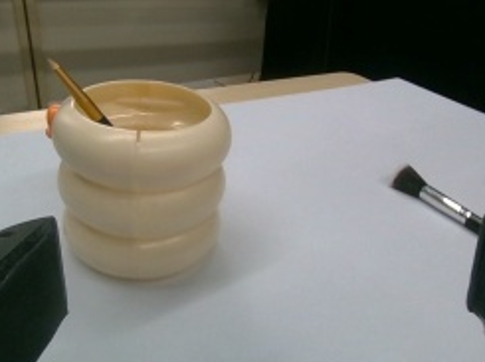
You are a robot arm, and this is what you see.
Which side of the image, right or left, is nearer to the cup? Answer: left
Which border of the image, left or right, is nearer to the cup? Answer: left
